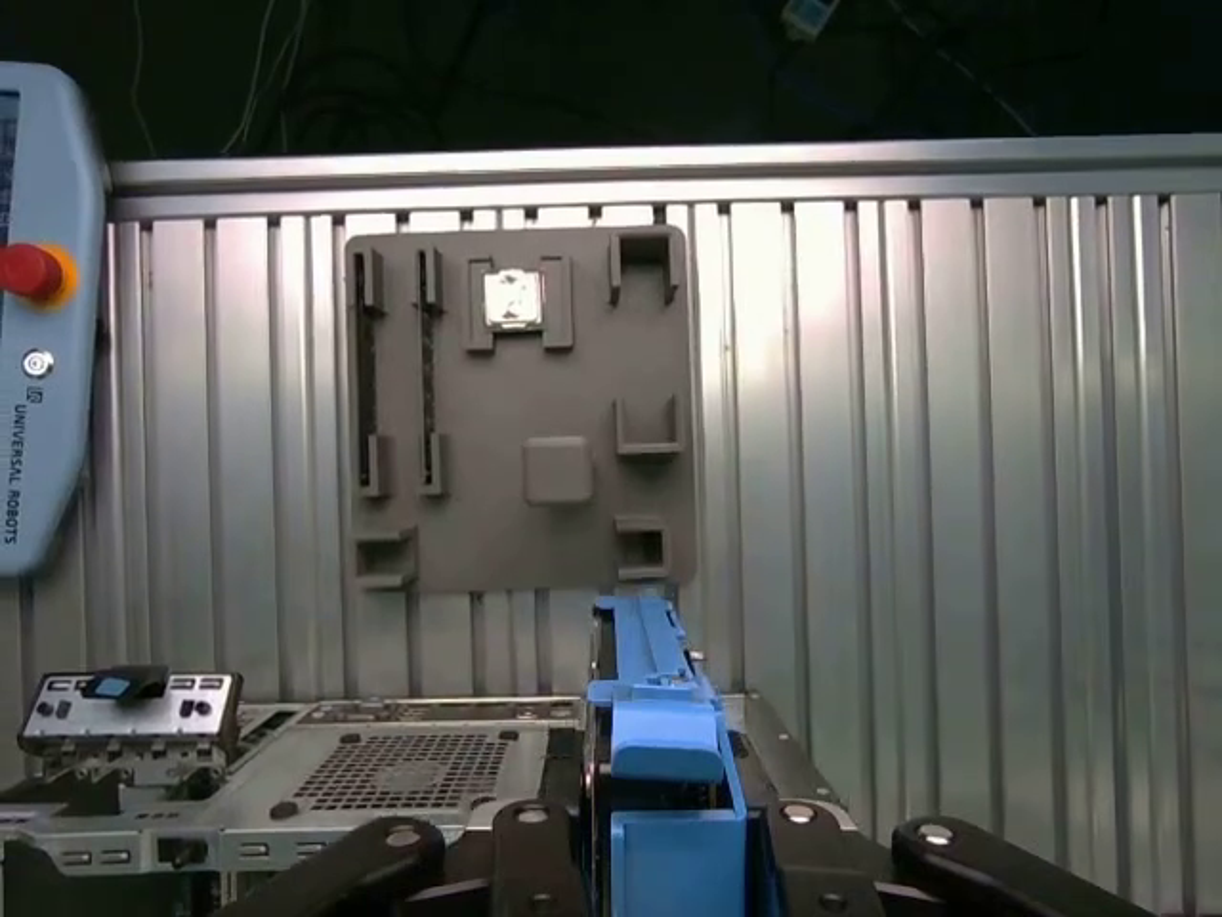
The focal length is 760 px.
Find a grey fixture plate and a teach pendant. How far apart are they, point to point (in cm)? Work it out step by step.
Grey fixture plate: at (518, 409), depth ≈ 45.8 cm
Teach pendant: at (41, 304), depth ≈ 42.8 cm
Gap across the image ≈ 27.7 cm
Depth gap = 45.8 - 42.8 = 3.0 cm
Distance = sqrt(gap across the image^2 + depth gap^2) = sqrt(27.7^2 + 3.0^2) = 27.9 cm
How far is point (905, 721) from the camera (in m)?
0.467
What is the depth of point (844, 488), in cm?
47.0
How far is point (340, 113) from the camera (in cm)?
132.0
